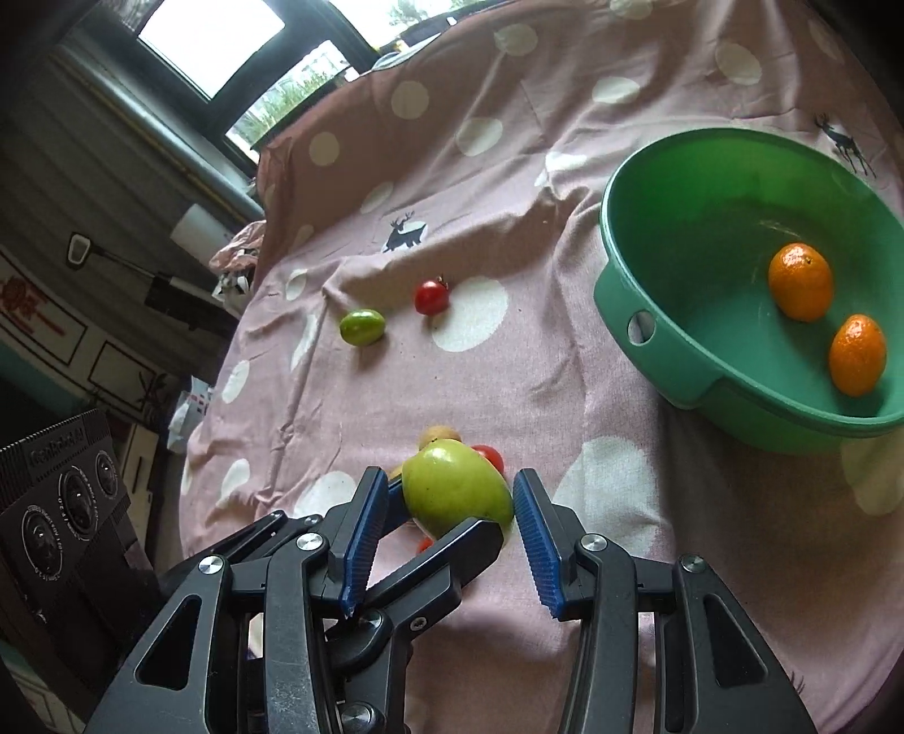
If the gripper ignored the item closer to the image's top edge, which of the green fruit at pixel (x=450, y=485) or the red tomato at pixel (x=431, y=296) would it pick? The green fruit
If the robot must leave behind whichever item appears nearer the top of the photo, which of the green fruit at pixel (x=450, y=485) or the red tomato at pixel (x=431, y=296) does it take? The green fruit
